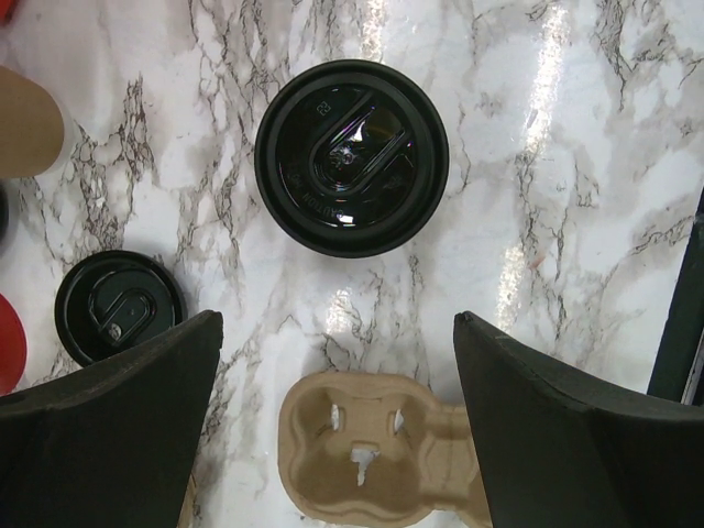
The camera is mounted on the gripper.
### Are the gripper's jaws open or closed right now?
The gripper is open, with a wide gap between its two jaws.

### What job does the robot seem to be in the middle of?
Possibly packing or sorting takeaway coffee cups

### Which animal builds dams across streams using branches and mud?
The beaver

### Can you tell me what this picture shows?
Looking down past two dark gripper jaws, you see round black lids, a brown molded carrier and parts of red and brown objects on a white surface with grey marbling.

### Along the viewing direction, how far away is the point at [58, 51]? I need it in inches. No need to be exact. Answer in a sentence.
The point at [58, 51] appears at a camera distance of 12 in.

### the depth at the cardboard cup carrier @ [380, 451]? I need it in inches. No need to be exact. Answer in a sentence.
The estimated depth of the cardboard cup carrier @ [380, 451] from the camera is 12 in.

